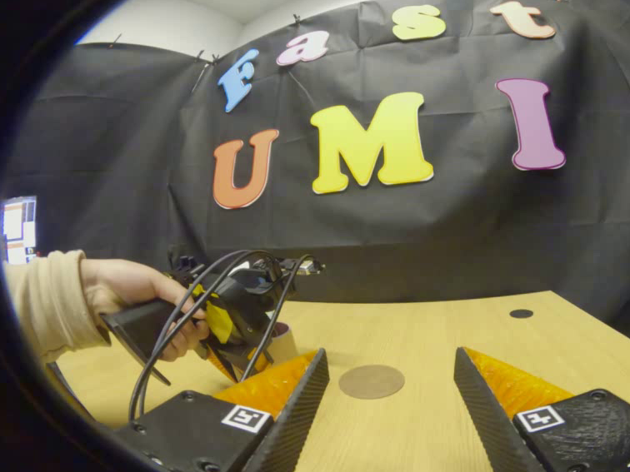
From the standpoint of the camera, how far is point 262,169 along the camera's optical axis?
91.0cm

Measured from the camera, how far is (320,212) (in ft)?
2.583

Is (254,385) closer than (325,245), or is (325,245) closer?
(254,385)

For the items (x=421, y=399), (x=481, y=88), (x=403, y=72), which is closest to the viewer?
(x=421, y=399)

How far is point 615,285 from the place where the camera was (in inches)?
13.44

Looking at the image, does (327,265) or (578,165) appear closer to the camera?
(578,165)

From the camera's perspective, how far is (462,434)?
17.4cm

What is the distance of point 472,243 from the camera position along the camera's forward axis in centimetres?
57.1

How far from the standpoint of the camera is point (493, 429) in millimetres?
55

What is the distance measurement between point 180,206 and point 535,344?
1.330m

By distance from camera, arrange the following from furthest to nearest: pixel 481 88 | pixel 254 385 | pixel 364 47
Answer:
pixel 364 47, pixel 481 88, pixel 254 385

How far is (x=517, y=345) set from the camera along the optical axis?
311 mm

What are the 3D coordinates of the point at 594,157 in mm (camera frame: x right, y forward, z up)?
(679, 361, 243)

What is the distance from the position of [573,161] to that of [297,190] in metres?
0.805

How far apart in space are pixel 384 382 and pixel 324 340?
0.632ft

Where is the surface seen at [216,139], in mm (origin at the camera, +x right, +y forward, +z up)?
(-480, 1080, 475)

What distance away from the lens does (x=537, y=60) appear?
411 millimetres

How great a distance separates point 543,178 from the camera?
0.453 m

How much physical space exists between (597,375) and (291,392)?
15.33 inches

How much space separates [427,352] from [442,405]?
0.150 m

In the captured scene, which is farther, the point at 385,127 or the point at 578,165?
the point at 385,127

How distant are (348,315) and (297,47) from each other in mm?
1202

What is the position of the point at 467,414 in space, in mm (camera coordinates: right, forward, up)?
(153, 204, -240)
